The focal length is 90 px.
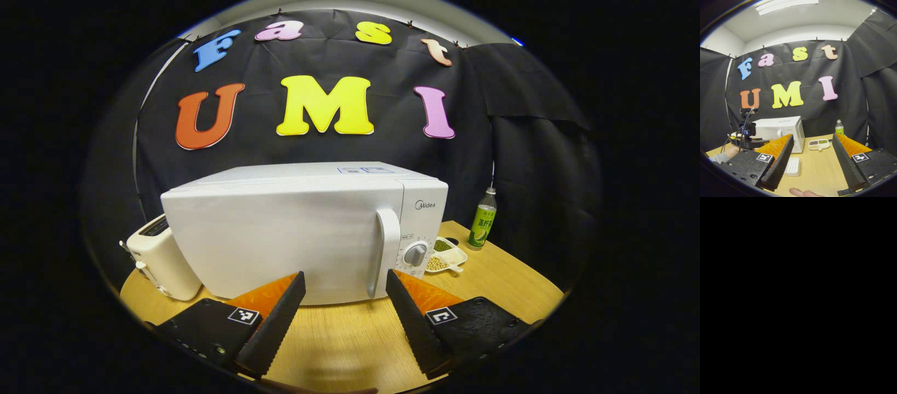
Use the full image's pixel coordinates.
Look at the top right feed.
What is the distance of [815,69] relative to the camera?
924mm

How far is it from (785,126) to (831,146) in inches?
14.51

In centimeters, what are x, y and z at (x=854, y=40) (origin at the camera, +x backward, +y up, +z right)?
(-66.6, 83.6, 64.5)

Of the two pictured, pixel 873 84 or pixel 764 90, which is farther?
pixel 764 90

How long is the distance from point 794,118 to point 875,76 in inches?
33.60

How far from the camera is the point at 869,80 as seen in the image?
0.635m

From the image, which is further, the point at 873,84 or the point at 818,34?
the point at 818,34

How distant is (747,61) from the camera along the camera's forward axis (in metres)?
0.982

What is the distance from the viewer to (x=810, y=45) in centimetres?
97.7

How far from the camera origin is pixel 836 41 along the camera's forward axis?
905 millimetres

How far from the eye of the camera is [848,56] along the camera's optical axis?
836 mm

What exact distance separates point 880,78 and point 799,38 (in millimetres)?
1270

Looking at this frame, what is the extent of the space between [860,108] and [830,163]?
72.8 cm

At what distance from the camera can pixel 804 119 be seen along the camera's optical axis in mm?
888

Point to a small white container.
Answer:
[793, 167]

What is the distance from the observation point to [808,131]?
866 millimetres

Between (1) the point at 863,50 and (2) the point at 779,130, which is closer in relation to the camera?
(2) the point at 779,130

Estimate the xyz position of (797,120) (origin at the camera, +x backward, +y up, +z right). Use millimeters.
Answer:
(-626, -181, -10)
